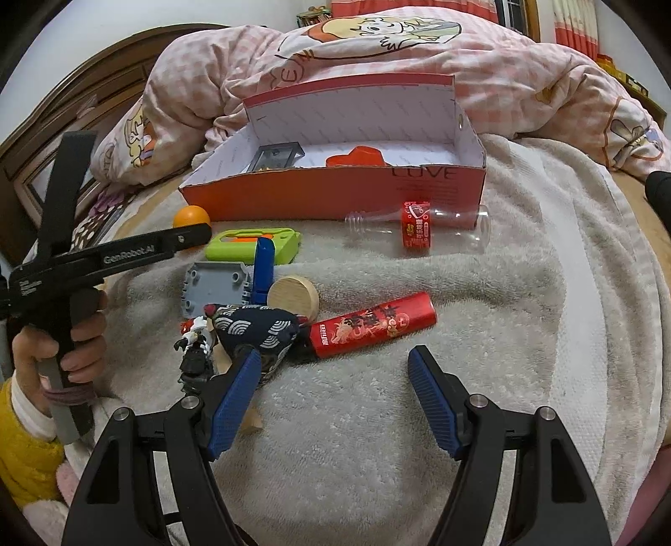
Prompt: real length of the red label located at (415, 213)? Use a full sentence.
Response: The maximum extent of the red label located at (415, 213) is roughly 3.0 cm.

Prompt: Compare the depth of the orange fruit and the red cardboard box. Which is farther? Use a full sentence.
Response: As for the orange fruit and the red cardboard box, the farther away is the red cardboard box.

